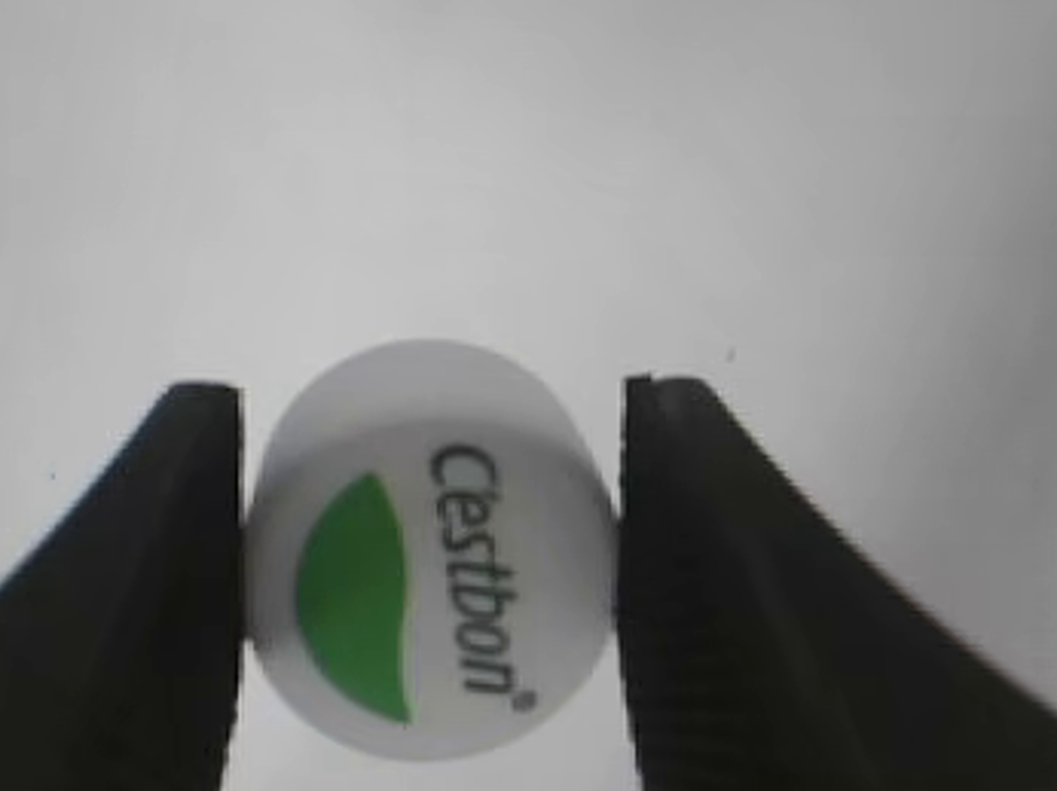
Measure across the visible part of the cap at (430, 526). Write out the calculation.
Physical span ~ 3.3 cm
Endpoints: (430, 340), (430, 761)
Span in pixels = 761 - 340 = 421 px
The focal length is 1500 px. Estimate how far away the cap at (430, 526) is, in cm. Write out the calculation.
Depth = focal length * physical span / span in pixels = 1500 * 3.3 / 421 = 11.8 cm
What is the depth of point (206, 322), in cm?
29.4
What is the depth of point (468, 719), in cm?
11.9
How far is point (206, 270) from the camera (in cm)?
29.2
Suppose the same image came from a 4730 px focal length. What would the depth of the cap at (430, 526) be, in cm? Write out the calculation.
Depth = focal length * physical span / span in pixels = 4730 * 3.3 / 421 = 37.1 cm
